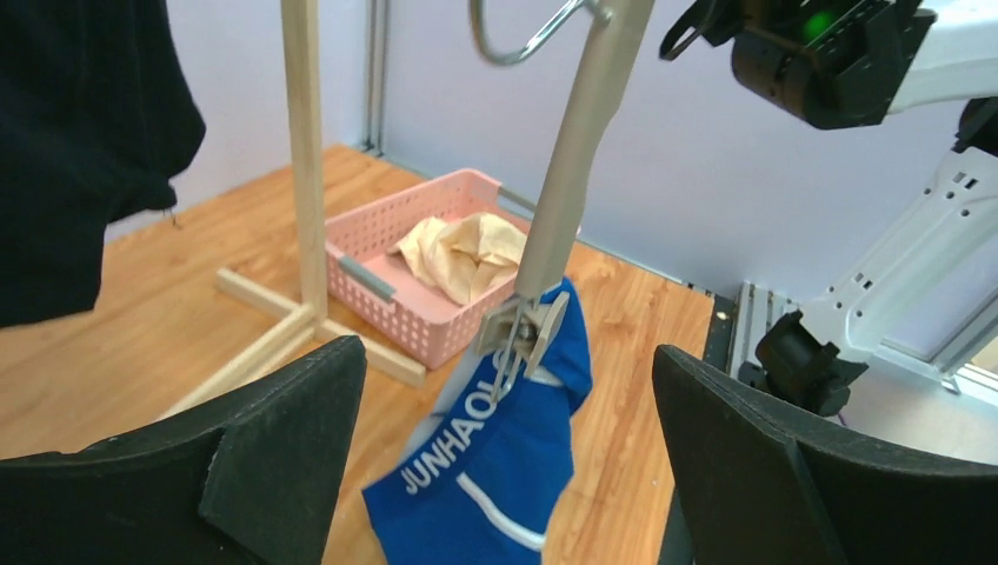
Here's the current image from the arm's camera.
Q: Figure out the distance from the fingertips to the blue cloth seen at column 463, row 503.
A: around 19.9 cm
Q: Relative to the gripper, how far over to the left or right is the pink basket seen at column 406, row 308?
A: left by 10.5 cm
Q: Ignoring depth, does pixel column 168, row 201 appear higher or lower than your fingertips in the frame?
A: higher
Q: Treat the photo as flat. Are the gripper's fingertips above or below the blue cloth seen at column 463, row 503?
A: above
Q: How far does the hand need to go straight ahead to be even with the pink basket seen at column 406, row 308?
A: around 22.6 cm
